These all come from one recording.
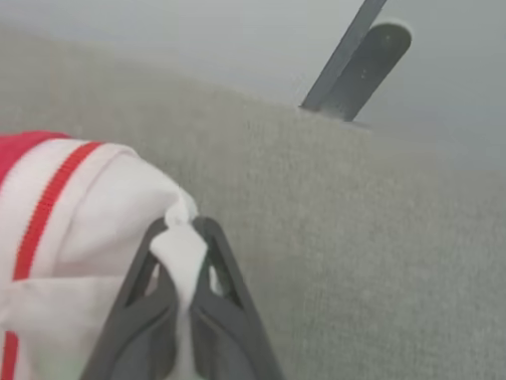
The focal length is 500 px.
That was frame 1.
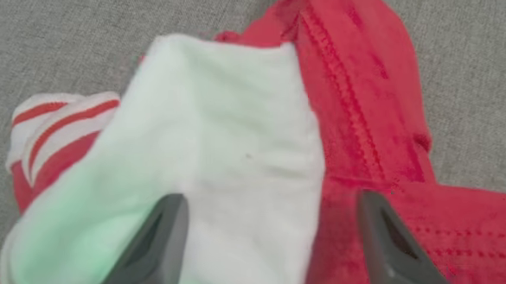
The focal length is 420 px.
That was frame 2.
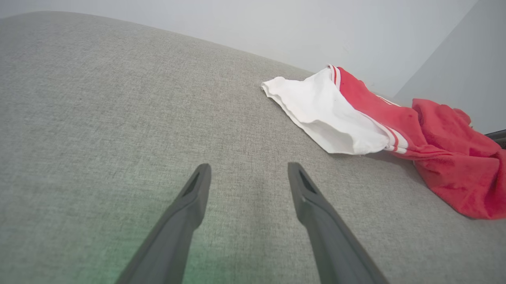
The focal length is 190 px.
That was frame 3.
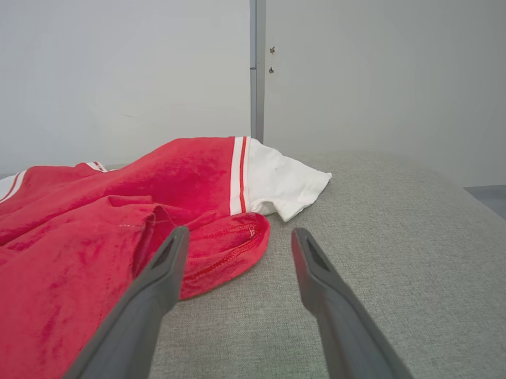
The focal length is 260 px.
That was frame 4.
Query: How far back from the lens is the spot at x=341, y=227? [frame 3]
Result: The camera sees the spot at x=341, y=227 at a depth of 68 millimetres.
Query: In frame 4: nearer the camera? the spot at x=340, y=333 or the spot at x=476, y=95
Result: Between the spot at x=340, y=333 and the spot at x=476, y=95, the lens is nearest to the spot at x=340, y=333.
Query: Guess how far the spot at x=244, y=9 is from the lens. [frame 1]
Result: The camera depth at the spot at x=244, y=9 is 421 millimetres.
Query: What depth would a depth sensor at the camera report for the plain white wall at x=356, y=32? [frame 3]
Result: Measured from the camera, the plain white wall at x=356, y=32 is 506 millimetres away.
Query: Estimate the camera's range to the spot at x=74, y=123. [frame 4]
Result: The z-distance from the camera to the spot at x=74, y=123 is 517 millimetres.
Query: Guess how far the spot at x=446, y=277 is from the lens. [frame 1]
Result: From the lens, the spot at x=446, y=277 is about 242 millimetres away.
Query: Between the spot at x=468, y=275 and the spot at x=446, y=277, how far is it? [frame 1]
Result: Measured in 3D, the distance from the spot at x=446, y=277 to the spot at x=468, y=275 is 12 millimetres.
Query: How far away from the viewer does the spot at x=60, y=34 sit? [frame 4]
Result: The spot at x=60, y=34 appears at a camera distance of 455 millimetres.
